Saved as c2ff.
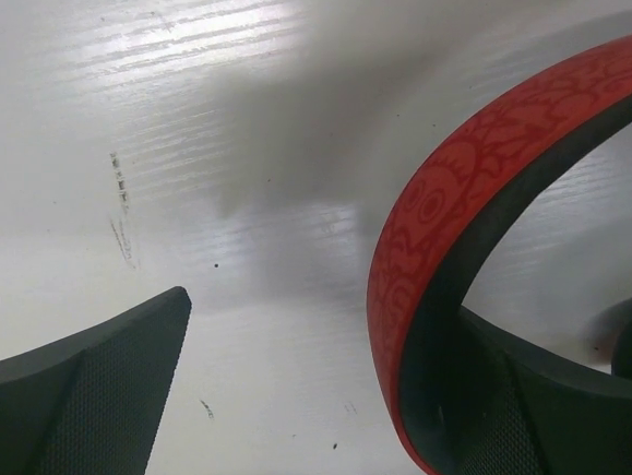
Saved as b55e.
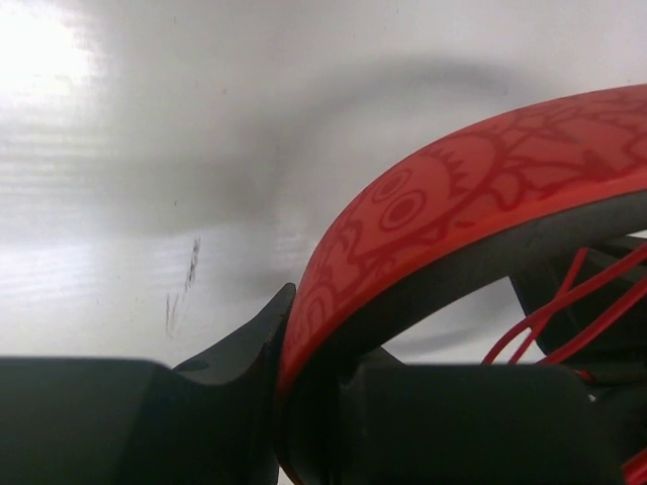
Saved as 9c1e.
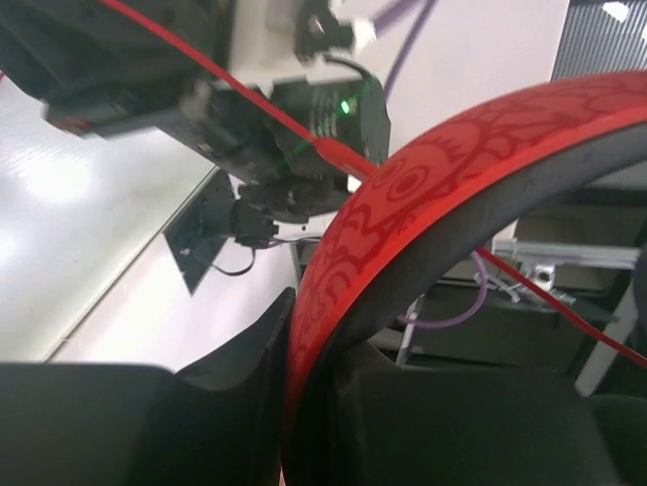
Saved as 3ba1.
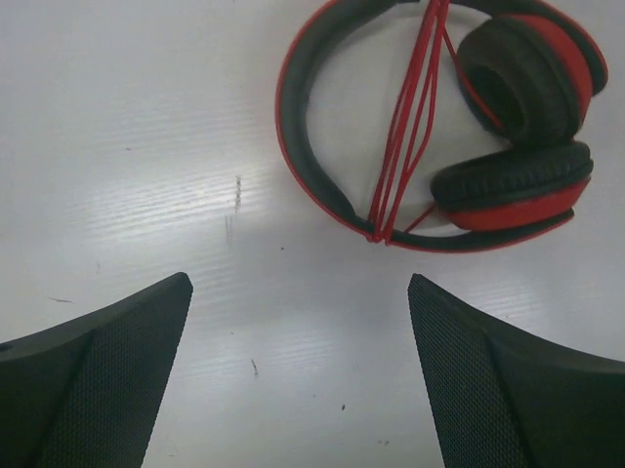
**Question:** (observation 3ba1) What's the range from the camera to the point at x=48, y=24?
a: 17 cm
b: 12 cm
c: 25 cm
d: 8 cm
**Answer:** c

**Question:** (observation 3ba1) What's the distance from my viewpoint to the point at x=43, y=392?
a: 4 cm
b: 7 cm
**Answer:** b

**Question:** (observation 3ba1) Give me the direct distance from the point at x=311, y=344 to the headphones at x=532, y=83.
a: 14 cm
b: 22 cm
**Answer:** b

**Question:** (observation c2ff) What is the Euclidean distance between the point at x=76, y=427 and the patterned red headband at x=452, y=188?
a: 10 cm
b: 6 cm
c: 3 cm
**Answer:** a

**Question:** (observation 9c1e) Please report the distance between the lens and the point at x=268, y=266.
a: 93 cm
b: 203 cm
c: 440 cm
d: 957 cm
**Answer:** a

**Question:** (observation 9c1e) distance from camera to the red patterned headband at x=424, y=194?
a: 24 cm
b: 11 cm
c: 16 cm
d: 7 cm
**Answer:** d

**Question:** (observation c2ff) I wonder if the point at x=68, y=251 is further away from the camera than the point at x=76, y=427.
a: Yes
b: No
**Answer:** a

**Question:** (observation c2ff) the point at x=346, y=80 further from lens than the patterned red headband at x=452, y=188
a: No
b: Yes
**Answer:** b

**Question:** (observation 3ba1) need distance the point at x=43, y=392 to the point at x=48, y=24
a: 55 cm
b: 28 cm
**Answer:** b

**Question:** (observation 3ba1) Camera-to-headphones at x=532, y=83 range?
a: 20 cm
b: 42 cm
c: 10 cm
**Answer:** a

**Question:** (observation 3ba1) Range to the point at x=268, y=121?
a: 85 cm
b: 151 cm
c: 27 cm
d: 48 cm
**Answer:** c

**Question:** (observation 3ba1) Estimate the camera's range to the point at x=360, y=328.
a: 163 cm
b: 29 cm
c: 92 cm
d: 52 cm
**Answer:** b

